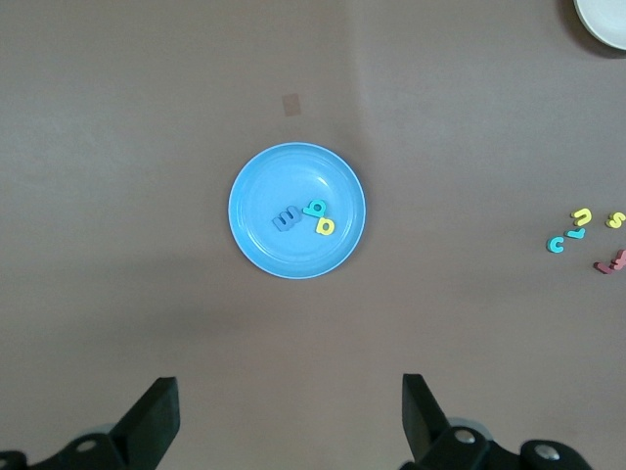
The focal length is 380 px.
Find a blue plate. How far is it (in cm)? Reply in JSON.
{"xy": [290, 175], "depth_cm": 55.9}
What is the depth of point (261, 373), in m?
0.614
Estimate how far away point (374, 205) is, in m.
0.574
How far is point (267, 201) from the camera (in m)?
0.564
